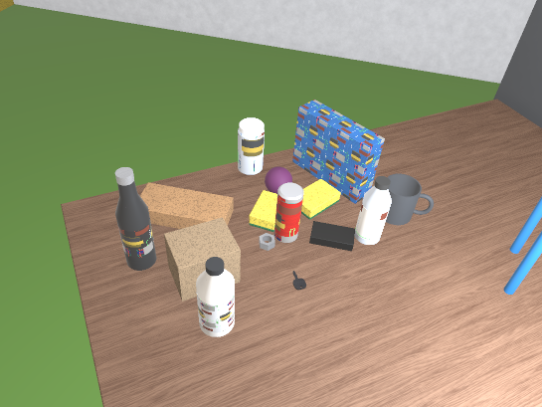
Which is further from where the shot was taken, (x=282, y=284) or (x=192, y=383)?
(x=282, y=284)

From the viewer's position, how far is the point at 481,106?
1488 millimetres

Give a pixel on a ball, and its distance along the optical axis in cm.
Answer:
[276,178], 107.8 cm

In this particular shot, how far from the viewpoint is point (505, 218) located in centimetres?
111.1

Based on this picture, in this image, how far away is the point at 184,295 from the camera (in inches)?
34.46

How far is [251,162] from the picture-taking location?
3.732 feet

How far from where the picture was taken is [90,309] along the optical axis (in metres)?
0.861

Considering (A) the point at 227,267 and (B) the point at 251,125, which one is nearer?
(A) the point at 227,267

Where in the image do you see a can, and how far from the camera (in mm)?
(288, 212), 944 mm

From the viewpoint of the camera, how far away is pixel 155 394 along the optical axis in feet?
2.472

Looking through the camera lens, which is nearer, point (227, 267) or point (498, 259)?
point (227, 267)

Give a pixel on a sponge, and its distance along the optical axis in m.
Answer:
(318,198), 1.080 m

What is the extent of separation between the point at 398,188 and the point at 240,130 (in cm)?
39.8

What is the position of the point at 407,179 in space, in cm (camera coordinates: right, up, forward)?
(31.5, 5.5, 107.4)

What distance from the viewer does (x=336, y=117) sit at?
42.62 inches

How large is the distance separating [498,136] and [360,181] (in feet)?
1.869

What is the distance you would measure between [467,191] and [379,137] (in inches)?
12.41

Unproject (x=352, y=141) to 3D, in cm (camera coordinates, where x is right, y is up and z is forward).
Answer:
(18.1, 13.7, 103.0)

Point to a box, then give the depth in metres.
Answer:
(197, 250), 0.852 metres

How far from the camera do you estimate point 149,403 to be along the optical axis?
742mm

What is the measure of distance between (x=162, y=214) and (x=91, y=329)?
0.279 m
